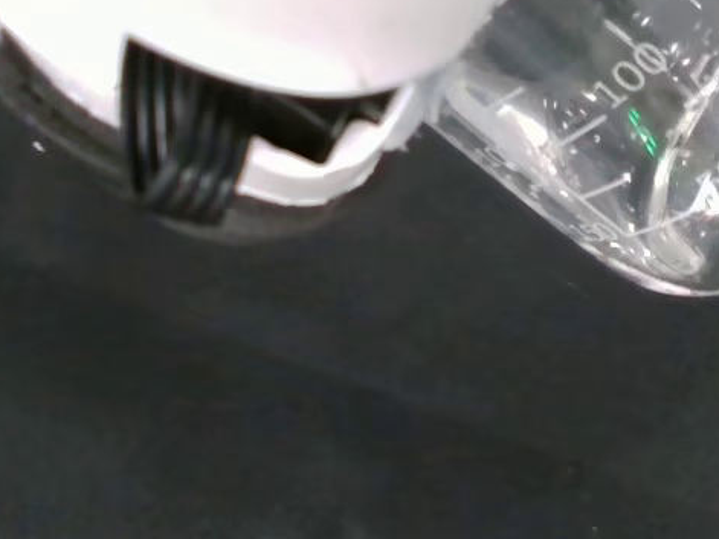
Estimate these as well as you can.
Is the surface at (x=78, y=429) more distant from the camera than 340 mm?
no

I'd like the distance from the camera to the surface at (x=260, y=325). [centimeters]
25.0 cm

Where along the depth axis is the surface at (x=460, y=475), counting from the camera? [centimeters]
24.2 cm

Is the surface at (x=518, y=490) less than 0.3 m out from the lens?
yes

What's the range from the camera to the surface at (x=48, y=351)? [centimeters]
24.6 cm

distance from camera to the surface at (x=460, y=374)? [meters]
0.249 m

